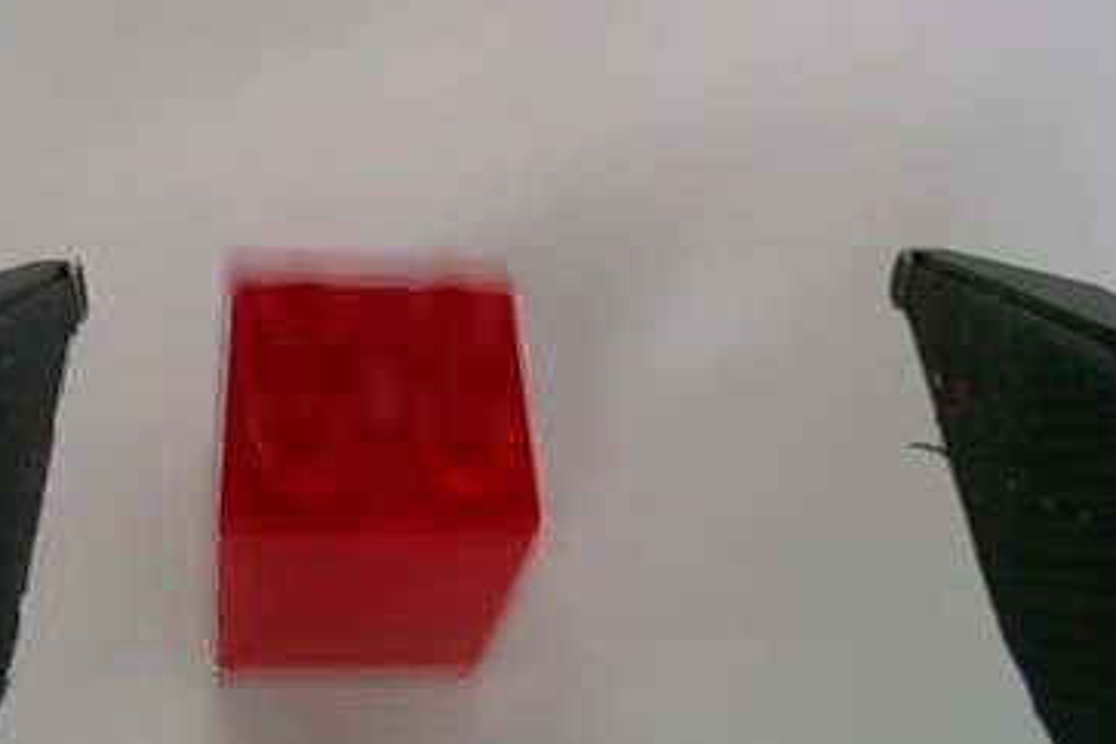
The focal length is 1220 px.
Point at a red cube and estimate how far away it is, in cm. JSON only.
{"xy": [379, 490], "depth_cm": 11.8}
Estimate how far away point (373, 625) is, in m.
0.132
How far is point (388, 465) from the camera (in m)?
0.120
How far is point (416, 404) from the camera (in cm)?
12.5
